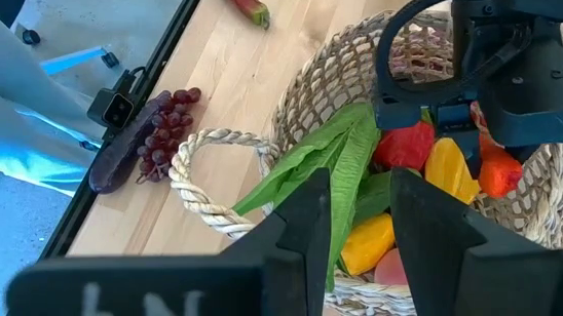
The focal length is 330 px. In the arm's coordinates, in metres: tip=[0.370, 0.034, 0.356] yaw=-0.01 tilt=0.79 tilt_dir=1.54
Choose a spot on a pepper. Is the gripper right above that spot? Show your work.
Pepper: pixel (409, 147)
Spot straight below the gripper: (324, 255)
Offset right in the picture ≈ 0.096 m
Offset up in the picture ≈ 0.114 m
Picture right, in the arm's axes = (cos(yaw), sin(yaw)) = (cos(-0.01), sin(-0.01)) = (1.000, -0.010)
Picture up, in the arm's axes = (-sin(yaw), cos(yaw)) = (0.010, 1.000)
Move = offset right · picture right + offset up · picture up = 0.096 · (1.000, -0.010) + 0.114 · (0.010, 1.000) = (0.097, 0.113) m
Goal = tip + move = (0.370, 0.034) + (0.097, 0.113) = (0.467, 0.147) m
Length of the move = √(0.097² + 0.113²) = 0.149 m
Lined up (within 0.02 m)? 0.149 ≥ 0.02, so no
